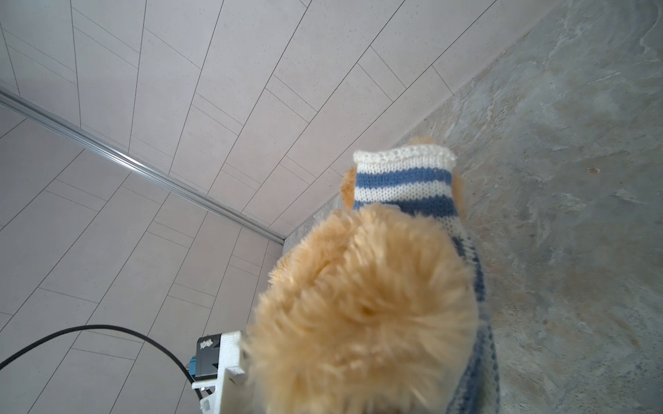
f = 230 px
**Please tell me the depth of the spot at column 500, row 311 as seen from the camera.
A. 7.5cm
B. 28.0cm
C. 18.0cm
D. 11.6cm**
B. 28.0cm

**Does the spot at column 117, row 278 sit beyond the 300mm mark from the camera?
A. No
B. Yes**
B. Yes

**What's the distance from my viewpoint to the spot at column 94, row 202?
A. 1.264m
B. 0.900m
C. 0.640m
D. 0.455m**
C. 0.640m

